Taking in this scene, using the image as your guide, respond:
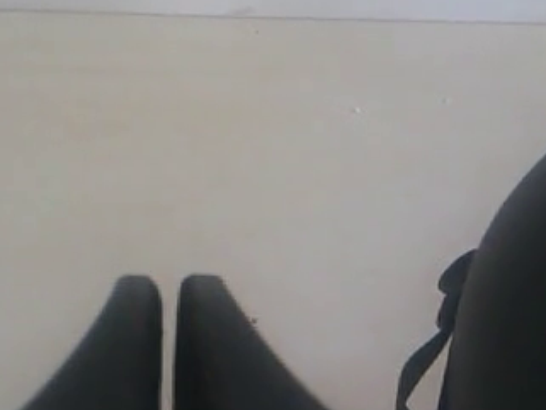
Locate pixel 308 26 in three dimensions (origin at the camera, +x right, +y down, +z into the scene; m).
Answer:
(0.030, -0.148, 0.695)

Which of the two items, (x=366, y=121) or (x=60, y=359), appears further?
(x=366, y=121)

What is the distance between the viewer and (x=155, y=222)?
1.744 ft

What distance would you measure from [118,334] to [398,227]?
527mm

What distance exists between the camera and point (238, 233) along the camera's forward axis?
0.553 meters

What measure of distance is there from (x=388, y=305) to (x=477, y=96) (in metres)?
0.241

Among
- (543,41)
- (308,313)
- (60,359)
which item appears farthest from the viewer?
(543,41)

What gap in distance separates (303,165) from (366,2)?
178mm

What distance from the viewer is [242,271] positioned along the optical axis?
539 millimetres

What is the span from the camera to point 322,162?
617mm

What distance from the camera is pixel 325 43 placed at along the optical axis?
69.1 cm

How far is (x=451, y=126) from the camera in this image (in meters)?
0.693

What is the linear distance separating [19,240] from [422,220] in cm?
29.1

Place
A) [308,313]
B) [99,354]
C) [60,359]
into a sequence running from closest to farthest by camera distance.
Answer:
[99,354], [60,359], [308,313]

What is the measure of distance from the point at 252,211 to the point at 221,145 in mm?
55

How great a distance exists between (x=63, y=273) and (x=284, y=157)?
7.57 inches

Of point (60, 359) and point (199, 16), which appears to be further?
point (199, 16)

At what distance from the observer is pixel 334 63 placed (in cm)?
68.0

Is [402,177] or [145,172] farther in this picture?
[402,177]

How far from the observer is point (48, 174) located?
1.703ft

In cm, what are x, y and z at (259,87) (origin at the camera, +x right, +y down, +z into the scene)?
(-1.0, -8.9, 63.3)

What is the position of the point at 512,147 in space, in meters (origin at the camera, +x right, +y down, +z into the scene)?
(0.192, -0.048, 0.707)

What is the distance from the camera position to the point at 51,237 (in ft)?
1.629
